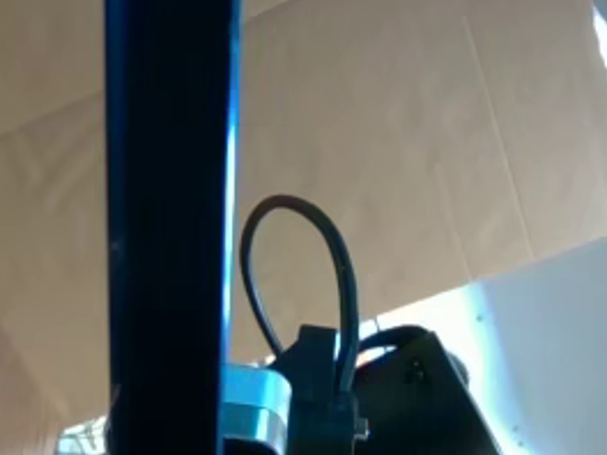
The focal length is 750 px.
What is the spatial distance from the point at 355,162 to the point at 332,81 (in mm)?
102

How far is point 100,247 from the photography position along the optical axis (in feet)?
3.040

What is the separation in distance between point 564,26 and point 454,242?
27.1 centimetres

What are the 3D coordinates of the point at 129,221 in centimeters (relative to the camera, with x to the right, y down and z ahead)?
(-1.4, 0.0, 5.9)

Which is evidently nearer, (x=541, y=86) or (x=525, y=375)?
(x=541, y=86)

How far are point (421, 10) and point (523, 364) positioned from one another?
139.90 inches

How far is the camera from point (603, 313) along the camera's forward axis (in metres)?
4.052

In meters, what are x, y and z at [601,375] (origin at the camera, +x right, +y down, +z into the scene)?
(1.535, 0.789, 4.195)

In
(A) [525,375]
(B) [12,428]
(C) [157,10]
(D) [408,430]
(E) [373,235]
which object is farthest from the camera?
(A) [525,375]

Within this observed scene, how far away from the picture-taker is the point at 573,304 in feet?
13.187

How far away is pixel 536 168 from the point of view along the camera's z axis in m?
0.947

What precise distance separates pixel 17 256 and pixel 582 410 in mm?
3944

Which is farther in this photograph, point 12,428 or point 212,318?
point 12,428

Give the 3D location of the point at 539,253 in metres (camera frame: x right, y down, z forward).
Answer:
(0.288, 0.035, 1.002)

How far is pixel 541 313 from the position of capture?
13.182ft

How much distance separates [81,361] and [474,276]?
0.536m

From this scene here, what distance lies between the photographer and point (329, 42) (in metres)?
0.851

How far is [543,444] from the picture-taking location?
170.36 inches

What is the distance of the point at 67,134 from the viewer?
33.85 inches

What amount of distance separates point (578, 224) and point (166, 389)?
986 mm

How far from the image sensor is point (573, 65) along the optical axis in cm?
89.7

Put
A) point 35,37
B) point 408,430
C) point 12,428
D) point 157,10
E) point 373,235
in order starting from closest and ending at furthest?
point 157,10, point 408,430, point 35,37, point 12,428, point 373,235
